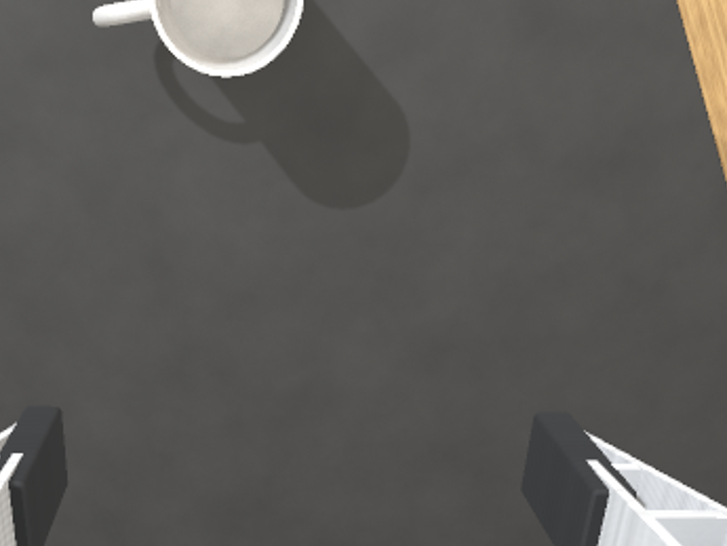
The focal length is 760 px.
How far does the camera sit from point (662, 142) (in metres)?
0.56

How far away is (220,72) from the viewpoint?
1.293 feet

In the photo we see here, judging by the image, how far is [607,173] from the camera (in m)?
0.57

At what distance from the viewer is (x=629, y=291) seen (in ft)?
1.96

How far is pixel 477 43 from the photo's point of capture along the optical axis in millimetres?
523

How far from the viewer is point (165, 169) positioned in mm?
512
